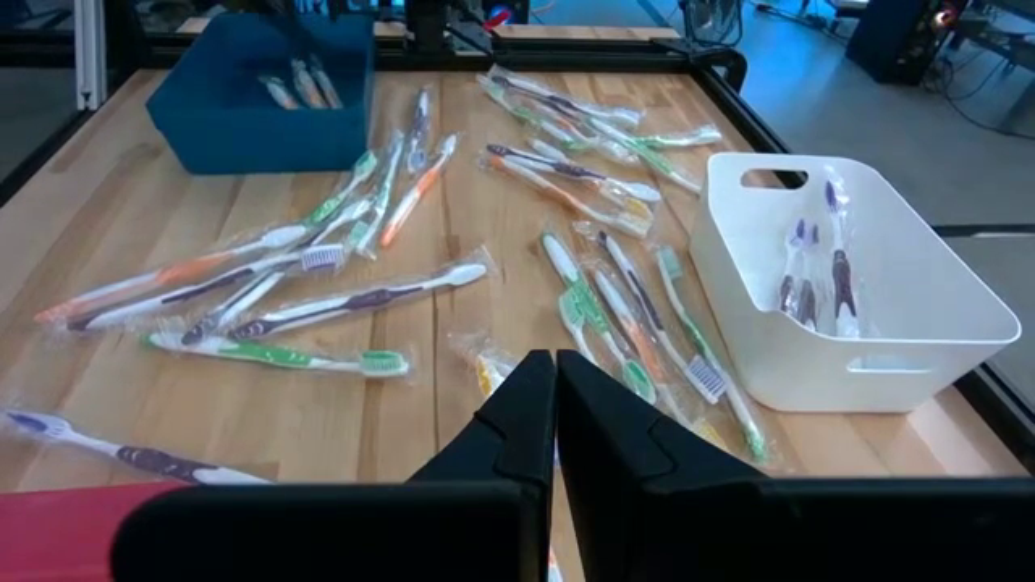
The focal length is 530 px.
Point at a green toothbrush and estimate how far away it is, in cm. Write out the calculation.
Location: (379, 362)
Edge pixels: (145, 343), (408, 366)
Apparent size = sqrt((408 - 145)**2 + (366 - 343)**2) = 264 px
True size ~ 17.7 cm
Depth = focal length * true size / apparent size = 530 * 17.7 / 264 = 35.5 cm
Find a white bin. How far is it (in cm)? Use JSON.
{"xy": [943, 322], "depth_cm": 32.6}
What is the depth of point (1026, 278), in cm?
175.4
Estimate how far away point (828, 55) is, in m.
3.135
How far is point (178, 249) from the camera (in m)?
0.413
